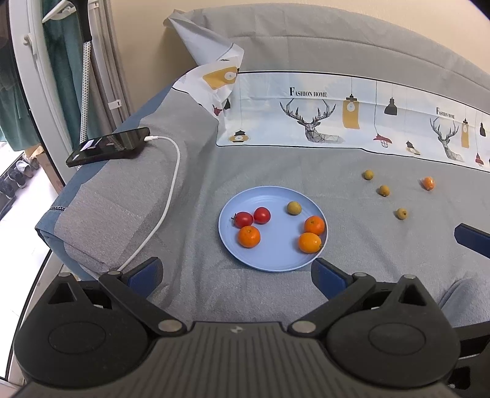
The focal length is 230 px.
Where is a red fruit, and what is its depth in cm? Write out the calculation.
Location: (242, 219)
Endpoints: (234, 222), (252, 216)
Apparent size = sqrt((252 - 234)^2 + (222 - 216)^2) = 19 px
True size ≈ 3.4 cm
Depth = focal length * true size / apparent size = 230 * 3.4 / 19 = 41.2 cm
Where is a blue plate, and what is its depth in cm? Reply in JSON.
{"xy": [278, 253], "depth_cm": 37.9}
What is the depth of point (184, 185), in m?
0.386
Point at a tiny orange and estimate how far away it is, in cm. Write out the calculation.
Location: (249, 235)
Endpoints: (237, 237), (260, 235)
Apparent size = sqrt((260 - 237)^2 + (237 - 235)^2) = 23 px
True size ≈ 3.8 cm
Depth = focal length * true size / apparent size = 230 * 3.8 / 23 = 38.0 cm
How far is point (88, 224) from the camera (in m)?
0.225
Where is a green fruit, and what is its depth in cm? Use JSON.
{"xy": [293, 206], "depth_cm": 43.2}
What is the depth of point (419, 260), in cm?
33.9
